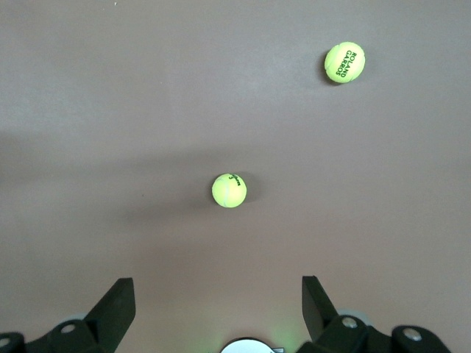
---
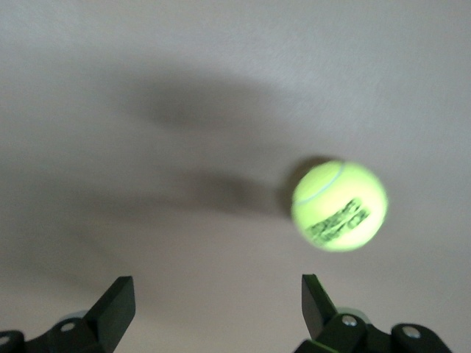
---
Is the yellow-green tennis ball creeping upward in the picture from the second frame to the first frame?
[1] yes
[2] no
[1]
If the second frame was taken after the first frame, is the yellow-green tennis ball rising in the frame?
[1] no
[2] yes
[1]
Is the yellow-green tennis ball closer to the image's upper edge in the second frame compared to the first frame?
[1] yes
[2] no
[2]
